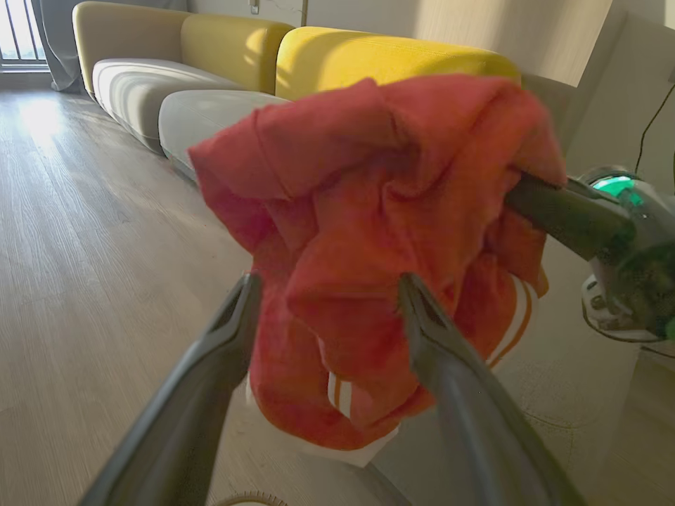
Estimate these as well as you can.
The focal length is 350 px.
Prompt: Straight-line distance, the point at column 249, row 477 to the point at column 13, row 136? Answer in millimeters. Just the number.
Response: 2182

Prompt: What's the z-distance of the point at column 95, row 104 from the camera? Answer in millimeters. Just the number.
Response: 2449

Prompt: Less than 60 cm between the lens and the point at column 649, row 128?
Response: No.

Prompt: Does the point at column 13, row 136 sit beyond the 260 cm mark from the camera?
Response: No.

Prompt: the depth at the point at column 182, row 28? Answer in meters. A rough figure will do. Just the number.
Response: 2.40

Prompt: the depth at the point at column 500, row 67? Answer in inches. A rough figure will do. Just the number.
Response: 42

